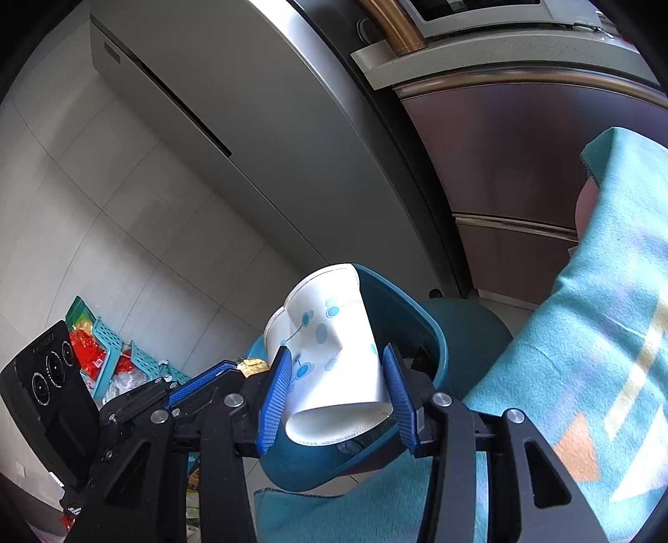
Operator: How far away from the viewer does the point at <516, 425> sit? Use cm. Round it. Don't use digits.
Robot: Six centimetres.
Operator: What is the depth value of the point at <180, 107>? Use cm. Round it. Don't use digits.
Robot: Fifty-five centimetres.
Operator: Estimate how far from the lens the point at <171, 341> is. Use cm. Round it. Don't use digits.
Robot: One hundred centimetres.
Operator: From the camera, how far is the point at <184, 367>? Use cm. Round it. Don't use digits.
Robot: One hundred five centimetres.
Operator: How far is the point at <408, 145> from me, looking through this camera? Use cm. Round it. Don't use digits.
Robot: Forty-nine centimetres.
